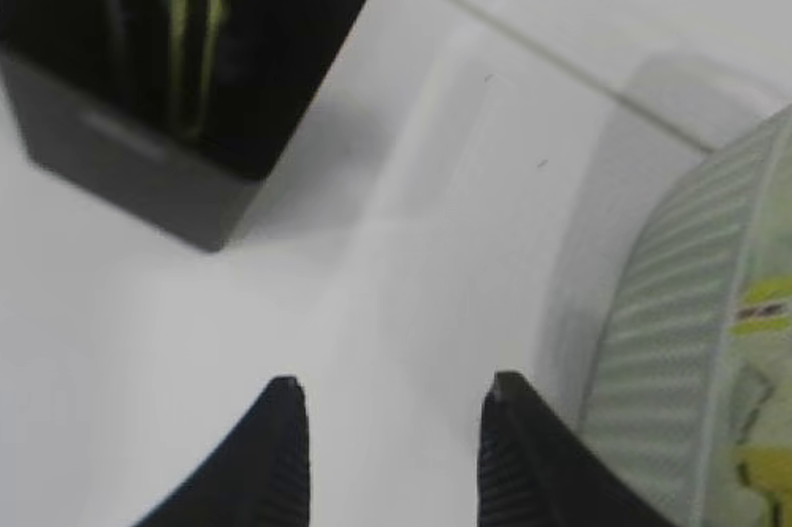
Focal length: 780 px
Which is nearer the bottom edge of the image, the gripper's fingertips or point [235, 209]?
the gripper's fingertips
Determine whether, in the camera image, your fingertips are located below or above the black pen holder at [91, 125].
below
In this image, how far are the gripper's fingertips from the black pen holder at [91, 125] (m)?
0.125m
